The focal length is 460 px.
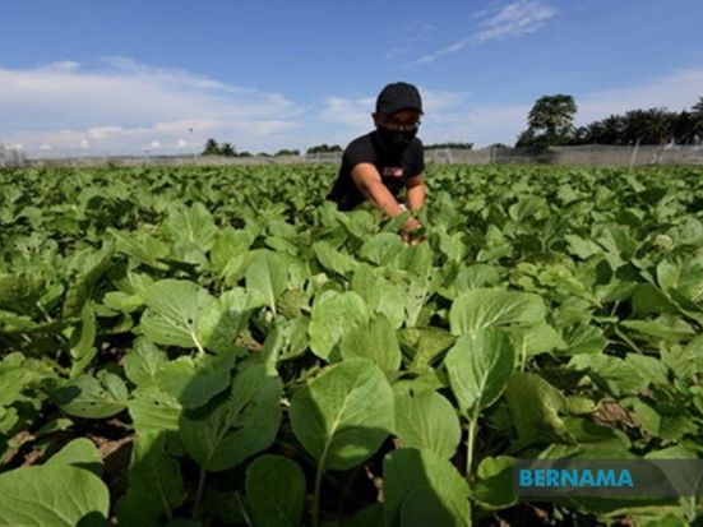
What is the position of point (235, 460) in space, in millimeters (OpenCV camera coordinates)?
(-190, 321, 741)

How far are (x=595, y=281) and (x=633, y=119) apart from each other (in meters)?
94.1

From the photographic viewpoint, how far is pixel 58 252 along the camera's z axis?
7.06 feet

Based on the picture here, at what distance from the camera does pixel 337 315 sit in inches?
39.5

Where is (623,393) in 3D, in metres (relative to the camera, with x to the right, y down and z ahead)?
(0.52, 0.25, 0.90)

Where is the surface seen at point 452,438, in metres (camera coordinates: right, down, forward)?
(0.16, 0.28, 0.75)

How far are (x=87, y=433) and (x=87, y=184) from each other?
5.52 metres

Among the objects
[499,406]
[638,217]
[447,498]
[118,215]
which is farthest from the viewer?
[118,215]

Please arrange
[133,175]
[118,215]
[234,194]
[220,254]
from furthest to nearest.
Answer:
[133,175] > [234,194] > [118,215] > [220,254]

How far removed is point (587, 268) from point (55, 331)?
4.99ft

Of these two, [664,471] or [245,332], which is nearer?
[664,471]

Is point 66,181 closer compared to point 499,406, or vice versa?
point 499,406

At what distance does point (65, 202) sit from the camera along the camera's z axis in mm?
4295

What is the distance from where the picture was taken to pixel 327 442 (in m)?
0.75

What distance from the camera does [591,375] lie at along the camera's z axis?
0.91 meters

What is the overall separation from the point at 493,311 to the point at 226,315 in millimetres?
637

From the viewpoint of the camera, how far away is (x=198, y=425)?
2.52ft

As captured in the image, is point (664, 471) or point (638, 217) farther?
point (638, 217)

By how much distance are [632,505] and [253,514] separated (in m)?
0.54

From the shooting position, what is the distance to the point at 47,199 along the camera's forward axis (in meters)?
4.42

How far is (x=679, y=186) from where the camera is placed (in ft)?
18.1

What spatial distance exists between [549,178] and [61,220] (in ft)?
25.0

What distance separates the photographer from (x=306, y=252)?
5.70 ft
